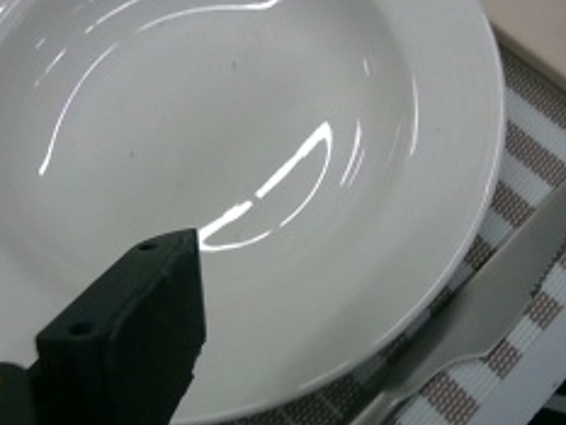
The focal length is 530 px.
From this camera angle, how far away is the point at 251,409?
0.465ft

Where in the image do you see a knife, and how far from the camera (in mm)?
[494,295], 176 mm

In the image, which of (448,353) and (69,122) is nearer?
(448,353)

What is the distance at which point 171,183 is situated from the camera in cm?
20.1

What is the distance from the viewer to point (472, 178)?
16.1 cm

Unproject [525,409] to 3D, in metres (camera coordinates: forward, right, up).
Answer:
(0.164, 0.080, -0.065)

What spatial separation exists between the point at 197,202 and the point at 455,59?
0.105 metres

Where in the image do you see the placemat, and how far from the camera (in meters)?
[552,173], 0.189 meters

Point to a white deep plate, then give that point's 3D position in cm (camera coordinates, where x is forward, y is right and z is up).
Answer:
(178,112), at (21.2, -4.0, 3.9)

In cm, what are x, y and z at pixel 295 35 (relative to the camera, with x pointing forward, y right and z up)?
(21.4, 0.5, 7.1)

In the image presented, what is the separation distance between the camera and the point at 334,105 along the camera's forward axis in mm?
201

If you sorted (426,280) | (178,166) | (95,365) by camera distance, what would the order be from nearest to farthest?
1. (95,365)
2. (426,280)
3. (178,166)

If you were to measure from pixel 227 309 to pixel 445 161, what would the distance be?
8.6 centimetres

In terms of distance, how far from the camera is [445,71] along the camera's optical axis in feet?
0.583

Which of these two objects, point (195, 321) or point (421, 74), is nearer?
point (195, 321)

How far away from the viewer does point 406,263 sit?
0.158 metres

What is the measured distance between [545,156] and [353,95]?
7.7 centimetres

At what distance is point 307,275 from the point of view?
0.569ft

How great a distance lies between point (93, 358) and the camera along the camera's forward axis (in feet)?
0.225

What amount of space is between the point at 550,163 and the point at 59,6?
0.197m
